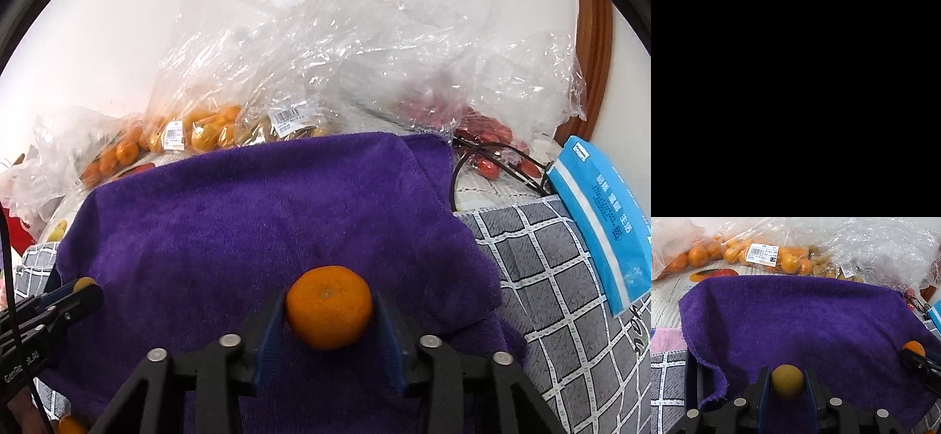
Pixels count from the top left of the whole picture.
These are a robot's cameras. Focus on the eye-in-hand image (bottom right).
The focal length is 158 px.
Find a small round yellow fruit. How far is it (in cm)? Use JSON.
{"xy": [788, 386], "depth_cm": 10.6}
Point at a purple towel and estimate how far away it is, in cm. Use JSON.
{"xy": [802, 321], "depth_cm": 18.7}
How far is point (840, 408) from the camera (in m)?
0.070
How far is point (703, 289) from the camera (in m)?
0.145
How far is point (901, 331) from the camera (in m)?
0.220
